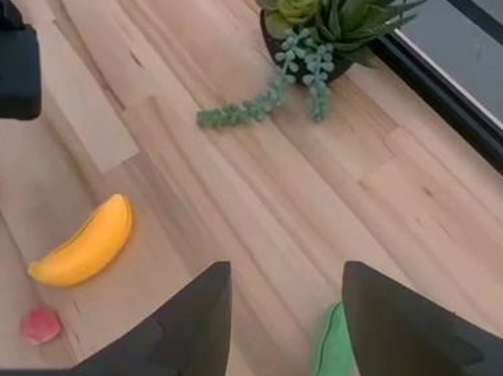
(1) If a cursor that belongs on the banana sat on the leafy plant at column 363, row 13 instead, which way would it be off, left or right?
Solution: right
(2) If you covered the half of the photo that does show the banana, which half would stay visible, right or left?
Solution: right
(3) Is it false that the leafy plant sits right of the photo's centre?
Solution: no
